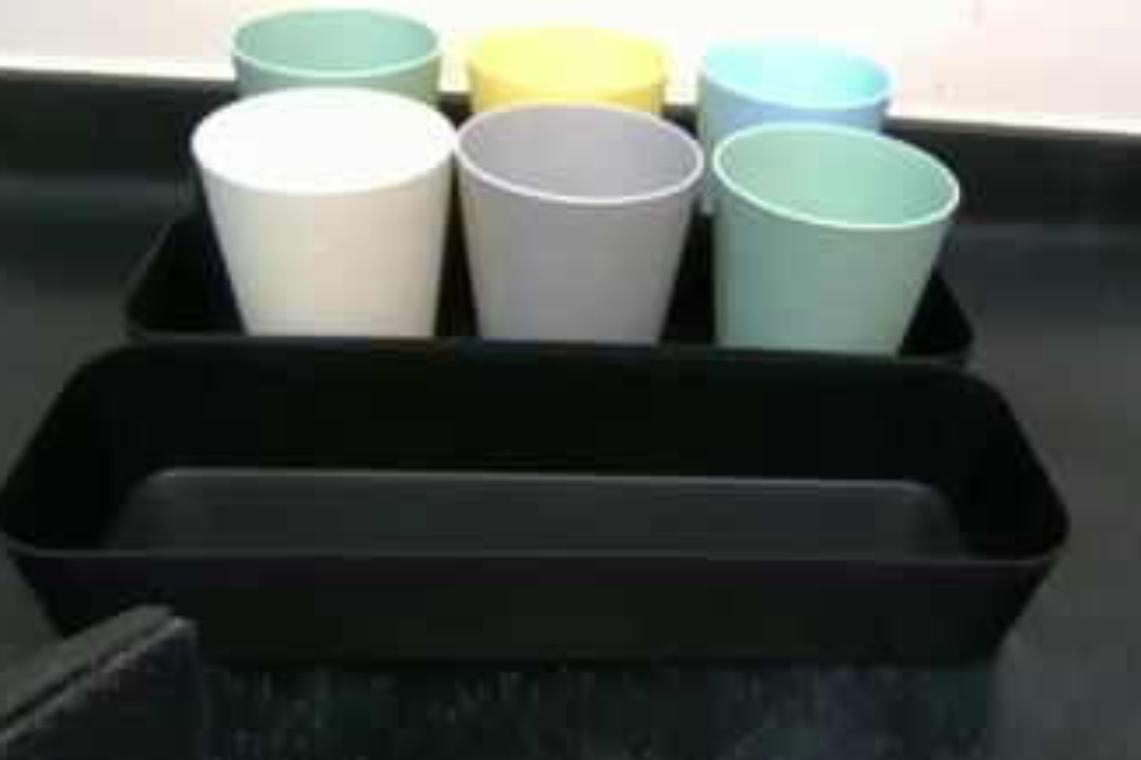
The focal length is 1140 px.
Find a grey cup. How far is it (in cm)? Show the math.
Location: (554, 264)
Edge pixels: (463, 222), (687, 222)
Apparent span = 687 - 463 = 224 px
Actual span: about 6.6 cm
Depth = focal length * actual span / apparent span = 1140 * 6.6 / 224 = 33.6 cm
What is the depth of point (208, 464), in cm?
33.0
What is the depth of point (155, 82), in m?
0.45
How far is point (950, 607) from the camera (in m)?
0.29
